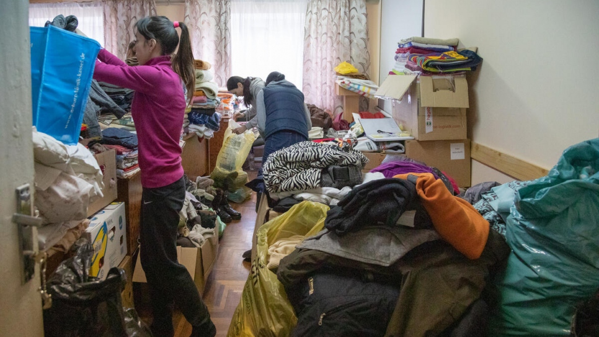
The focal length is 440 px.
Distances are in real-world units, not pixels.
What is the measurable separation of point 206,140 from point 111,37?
2.22 m

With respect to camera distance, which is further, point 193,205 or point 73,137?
point 193,205

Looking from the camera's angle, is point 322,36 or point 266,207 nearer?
point 266,207

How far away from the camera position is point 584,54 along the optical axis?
1731 mm

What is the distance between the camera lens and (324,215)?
6.15 ft

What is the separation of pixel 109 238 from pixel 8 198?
1.03 m

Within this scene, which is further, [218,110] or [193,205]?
[218,110]

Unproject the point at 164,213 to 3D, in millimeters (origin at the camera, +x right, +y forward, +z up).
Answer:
(-537, 1729, -179)

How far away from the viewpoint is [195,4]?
5.33m

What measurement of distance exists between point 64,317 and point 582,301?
1.30m

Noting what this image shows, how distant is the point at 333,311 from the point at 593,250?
2.36ft

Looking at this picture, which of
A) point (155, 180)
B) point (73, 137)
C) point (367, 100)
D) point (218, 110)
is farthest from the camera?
point (367, 100)

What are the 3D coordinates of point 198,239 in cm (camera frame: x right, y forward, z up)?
(-55, 238, -39)

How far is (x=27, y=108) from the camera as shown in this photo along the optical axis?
867 mm

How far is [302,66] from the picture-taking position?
18.1 feet

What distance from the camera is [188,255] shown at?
7.22 feet

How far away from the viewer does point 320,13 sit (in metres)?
5.33

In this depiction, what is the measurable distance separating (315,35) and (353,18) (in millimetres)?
500

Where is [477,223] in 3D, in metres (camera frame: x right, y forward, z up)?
(0.55, 1.36, -0.17)

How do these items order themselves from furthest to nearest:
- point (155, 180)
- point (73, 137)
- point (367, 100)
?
point (367, 100)
point (155, 180)
point (73, 137)

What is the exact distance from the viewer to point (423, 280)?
1282 mm

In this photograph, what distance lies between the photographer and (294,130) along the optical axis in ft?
9.05

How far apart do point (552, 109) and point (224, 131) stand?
3177 millimetres
